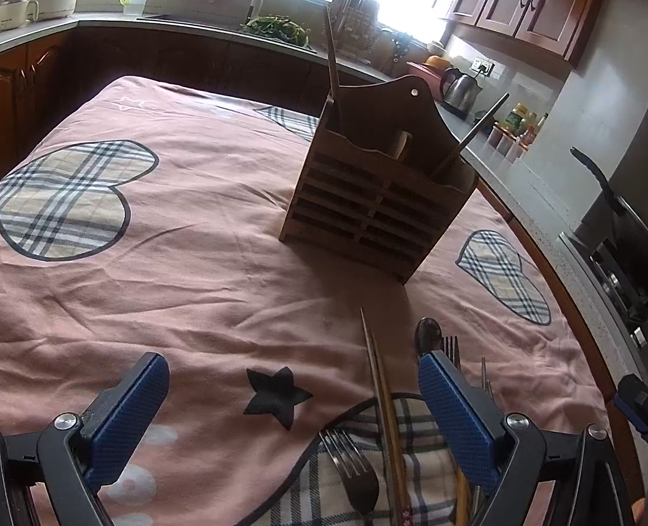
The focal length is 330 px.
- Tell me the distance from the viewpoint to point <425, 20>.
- Approximately 162 cm.
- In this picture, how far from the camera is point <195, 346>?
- Its depth is about 19 cm.
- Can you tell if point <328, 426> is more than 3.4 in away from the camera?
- yes
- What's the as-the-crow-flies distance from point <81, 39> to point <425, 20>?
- Approximately 196 cm.
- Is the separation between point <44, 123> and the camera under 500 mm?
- no
